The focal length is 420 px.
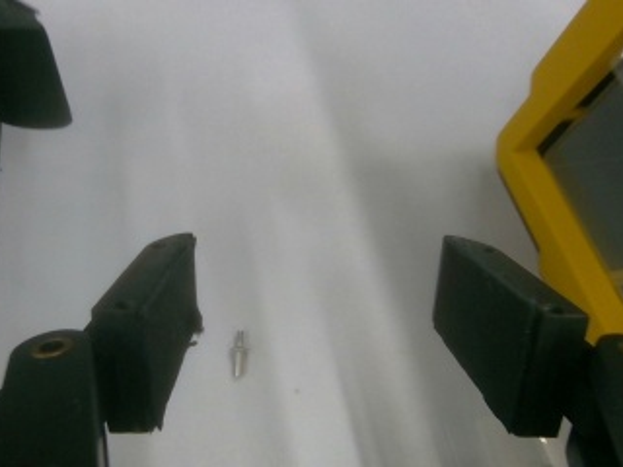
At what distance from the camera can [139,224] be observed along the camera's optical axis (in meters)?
0.22

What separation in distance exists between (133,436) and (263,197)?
0.446ft

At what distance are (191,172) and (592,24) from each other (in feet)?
0.66

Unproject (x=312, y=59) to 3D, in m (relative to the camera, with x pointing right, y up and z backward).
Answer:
(0.000, 0.120, -0.291)

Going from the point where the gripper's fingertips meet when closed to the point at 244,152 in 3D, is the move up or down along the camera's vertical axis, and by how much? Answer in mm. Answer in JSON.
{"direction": "up", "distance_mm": 55}

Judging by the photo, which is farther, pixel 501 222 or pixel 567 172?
pixel 501 222

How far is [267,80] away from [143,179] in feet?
0.35

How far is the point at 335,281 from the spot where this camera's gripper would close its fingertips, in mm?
114

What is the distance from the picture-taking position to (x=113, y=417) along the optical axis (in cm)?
6.9

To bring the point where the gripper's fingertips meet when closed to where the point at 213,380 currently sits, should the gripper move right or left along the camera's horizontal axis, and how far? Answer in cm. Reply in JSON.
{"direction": "left", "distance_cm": 4.6}

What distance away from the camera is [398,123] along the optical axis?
276 mm

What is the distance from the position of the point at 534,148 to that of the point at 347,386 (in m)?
0.17

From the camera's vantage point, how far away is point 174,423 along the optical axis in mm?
185

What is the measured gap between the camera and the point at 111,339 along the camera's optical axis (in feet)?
0.21

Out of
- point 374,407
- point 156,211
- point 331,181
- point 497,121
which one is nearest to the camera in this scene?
point 374,407

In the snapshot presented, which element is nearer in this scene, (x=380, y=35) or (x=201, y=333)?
(x=201, y=333)

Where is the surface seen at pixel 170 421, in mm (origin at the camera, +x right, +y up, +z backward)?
(-64, -85, -185)

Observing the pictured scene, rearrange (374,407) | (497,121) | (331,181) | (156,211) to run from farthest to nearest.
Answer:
1. (497,121)
2. (331,181)
3. (156,211)
4. (374,407)

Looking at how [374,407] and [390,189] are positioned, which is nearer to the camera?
[374,407]

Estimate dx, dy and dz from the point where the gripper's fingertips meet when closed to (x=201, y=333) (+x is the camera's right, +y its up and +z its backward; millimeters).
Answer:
(-54, -43, -91)

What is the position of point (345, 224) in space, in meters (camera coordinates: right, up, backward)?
(0.019, 0.005, -0.240)

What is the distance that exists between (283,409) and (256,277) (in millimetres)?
66

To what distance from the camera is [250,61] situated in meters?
0.28

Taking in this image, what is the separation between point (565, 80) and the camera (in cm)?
20.5

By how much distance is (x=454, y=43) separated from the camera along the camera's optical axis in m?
0.32

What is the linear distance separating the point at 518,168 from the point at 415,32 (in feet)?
0.45

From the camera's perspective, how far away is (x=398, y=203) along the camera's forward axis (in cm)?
25.1
